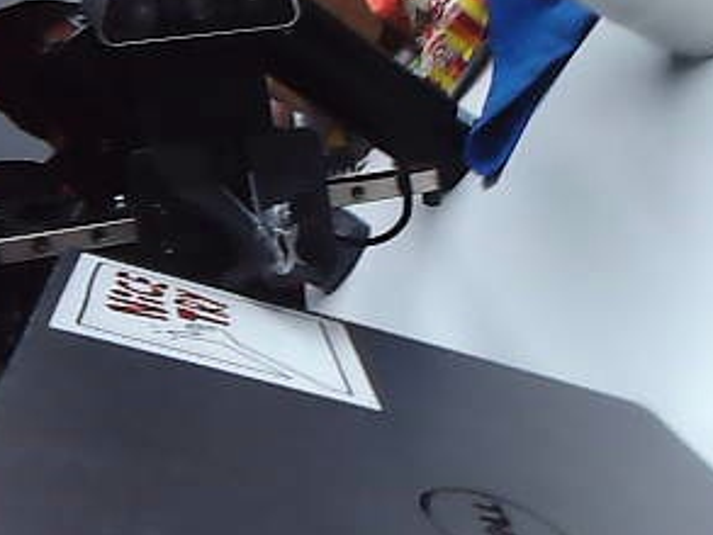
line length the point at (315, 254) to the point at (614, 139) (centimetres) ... 25
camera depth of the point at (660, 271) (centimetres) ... 48
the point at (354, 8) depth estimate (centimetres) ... 90
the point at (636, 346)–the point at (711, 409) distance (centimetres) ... 7
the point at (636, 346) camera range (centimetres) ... 46
